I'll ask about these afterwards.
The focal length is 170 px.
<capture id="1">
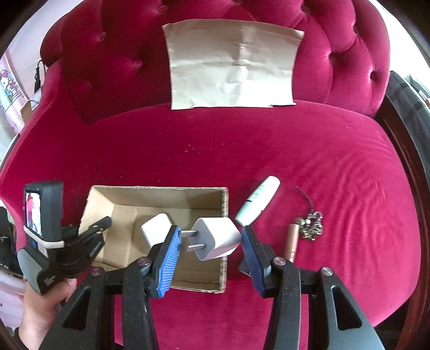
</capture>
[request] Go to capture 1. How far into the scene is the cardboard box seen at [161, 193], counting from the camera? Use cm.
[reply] From the lens, the cardboard box seen at [161, 193] is about 21.2cm away.
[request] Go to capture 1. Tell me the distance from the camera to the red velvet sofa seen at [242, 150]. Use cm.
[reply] The red velvet sofa seen at [242, 150] lies at roughly 29.7cm from the camera.
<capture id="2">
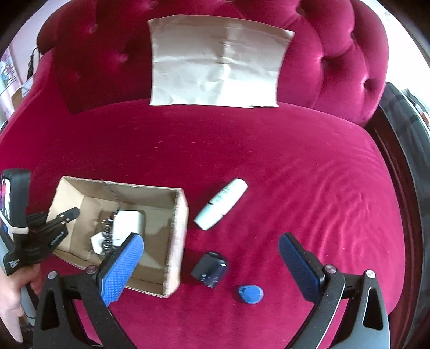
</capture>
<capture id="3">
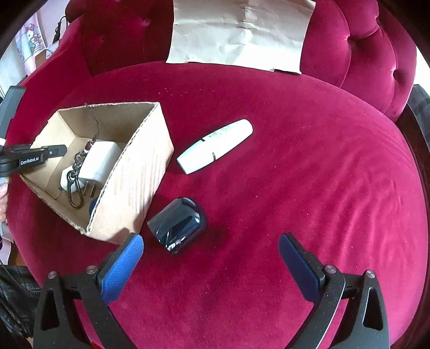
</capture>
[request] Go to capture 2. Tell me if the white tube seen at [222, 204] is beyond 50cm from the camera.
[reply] nope
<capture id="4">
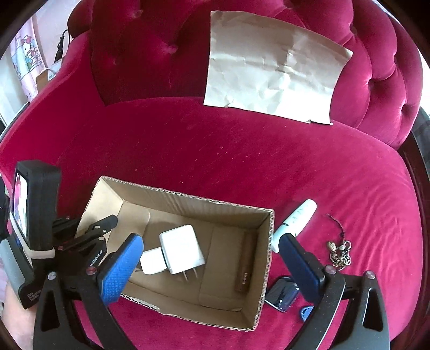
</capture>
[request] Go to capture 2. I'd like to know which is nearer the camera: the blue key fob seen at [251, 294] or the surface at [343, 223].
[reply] Depth-wise, of the blue key fob seen at [251, 294] and the surface at [343, 223], the nearer is the blue key fob seen at [251, 294].
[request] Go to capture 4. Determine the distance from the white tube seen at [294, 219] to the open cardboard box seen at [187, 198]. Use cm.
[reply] The segment joining the white tube seen at [294, 219] and the open cardboard box seen at [187, 198] has a length of 13.8cm.
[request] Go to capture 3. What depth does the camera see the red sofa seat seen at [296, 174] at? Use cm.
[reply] From where the picture was taken, the red sofa seat seen at [296, 174] is about 16.4cm away.
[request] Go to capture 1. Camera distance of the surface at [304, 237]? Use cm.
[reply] Judging by eye, the surface at [304, 237] is 21.0cm from the camera.
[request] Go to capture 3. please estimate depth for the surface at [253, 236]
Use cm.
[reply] From the lens, the surface at [253, 236] is about 14.1cm away.
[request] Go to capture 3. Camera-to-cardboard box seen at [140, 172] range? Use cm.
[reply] The z-distance from the camera to the cardboard box seen at [140, 172] is 12.4cm.
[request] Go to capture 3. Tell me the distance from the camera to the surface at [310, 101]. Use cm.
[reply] Along the camera's viewing axis, the surface at [310, 101] is 22.0cm out.
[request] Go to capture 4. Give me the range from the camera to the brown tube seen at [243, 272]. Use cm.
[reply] The camera depth at the brown tube seen at [243, 272] is 17.9cm.
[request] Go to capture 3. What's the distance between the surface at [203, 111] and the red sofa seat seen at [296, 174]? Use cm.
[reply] A straight line from the surface at [203, 111] to the red sofa seat seen at [296, 174] would be 14.6cm long.
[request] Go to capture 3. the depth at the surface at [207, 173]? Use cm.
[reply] The camera is separated from the surface at [207, 173] by 17.0cm.
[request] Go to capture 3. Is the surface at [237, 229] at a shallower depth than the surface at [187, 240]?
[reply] nope
